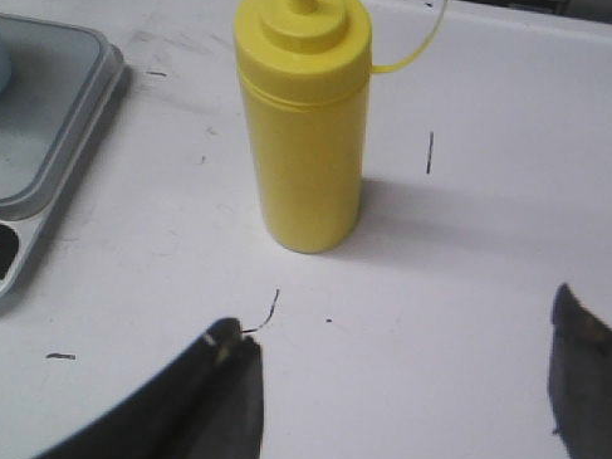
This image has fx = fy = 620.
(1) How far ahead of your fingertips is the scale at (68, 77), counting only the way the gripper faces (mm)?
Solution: Approximately 300 mm.
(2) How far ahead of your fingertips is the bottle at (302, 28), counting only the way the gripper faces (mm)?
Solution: Approximately 165 mm.
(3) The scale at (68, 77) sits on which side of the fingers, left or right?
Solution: Left, that's it.
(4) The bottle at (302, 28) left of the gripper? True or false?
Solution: true
